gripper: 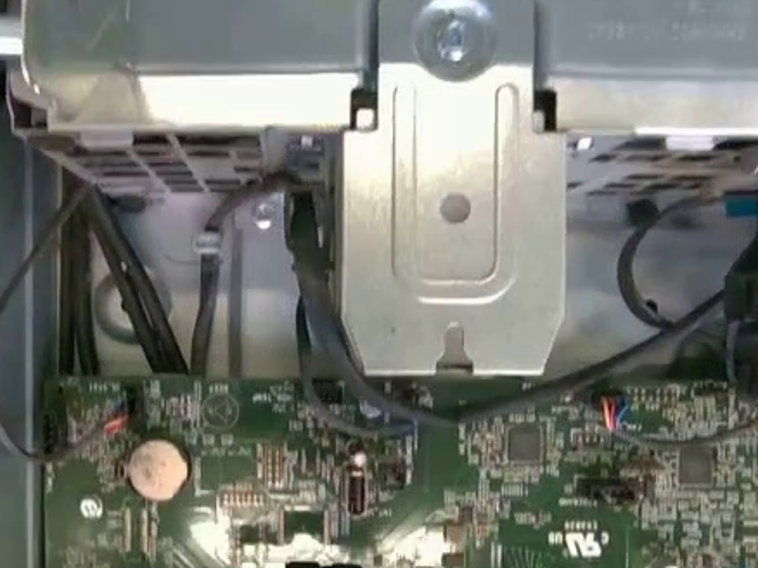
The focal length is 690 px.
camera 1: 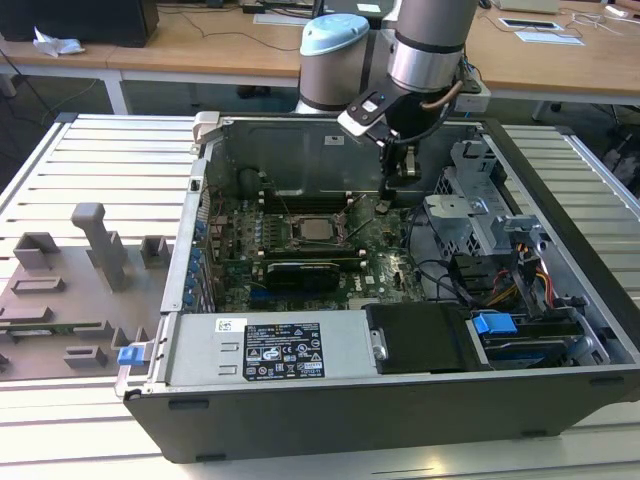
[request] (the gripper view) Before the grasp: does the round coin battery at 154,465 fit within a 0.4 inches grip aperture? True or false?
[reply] False.
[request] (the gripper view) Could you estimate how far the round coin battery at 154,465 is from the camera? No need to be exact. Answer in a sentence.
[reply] The round coin battery at 154,465 has a depth from the camera of 9 inches.
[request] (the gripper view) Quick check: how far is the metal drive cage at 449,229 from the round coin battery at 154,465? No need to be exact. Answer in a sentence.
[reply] Going straight from the metal drive cage at 449,229 to the round coin battery at 154,465 covers 5 inches.
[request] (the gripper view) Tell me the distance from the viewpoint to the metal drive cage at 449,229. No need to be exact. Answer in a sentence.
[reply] The distance from the camera to the metal drive cage at 449,229 is 6 inches.
